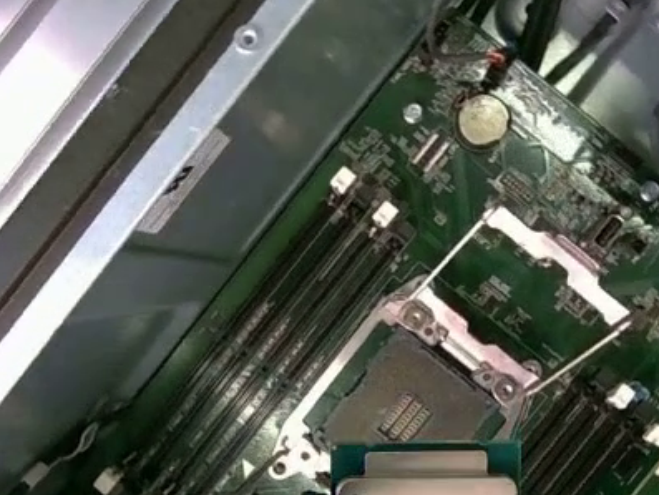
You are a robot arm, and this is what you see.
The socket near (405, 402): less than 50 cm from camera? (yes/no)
Yes.
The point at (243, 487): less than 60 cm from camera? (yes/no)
Yes.
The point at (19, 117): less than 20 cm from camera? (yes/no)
No.
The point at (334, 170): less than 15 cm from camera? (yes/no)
No.
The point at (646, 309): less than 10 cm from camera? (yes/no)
No.
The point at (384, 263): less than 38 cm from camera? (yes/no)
Yes.
